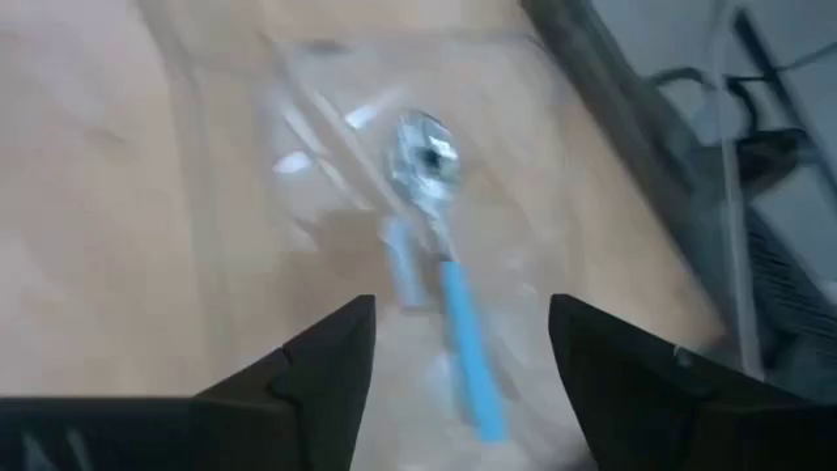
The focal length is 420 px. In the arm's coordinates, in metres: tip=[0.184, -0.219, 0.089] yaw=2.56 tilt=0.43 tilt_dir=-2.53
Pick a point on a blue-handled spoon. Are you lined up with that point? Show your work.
Blue-handled spoon: at (445, 274)
Spot straight below the gripper: (412, 283)
Gap right in the picture: about 0.016 m
Gap up in the picture: about 0.005 m
Picture right, in the arm's axes = (cos(yaw), sin(yaw)) = (cos(2.56), sin(2.56)) = (-0.836, 0.549)
Picture up, in the arm's axes = (-sin(yaw), cos(yaw)) = (-0.549, -0.836)
Move = gap right * picture right + gap up * picture up = 0.016 * (-0.836, 0.549) + 0.005 * (-0.549, -0.836) = (-0.016, 0.005) m
Target = tip + move = (0.184, -0.219) + (-0.016, 0.005) = (0.168, -0.214) m
Length of the move = sqrt((-0.016)^2 + 0.005^2) = 0.017 m
Lined up (within 0.02 m)? 0.017 < 0.02, so yes
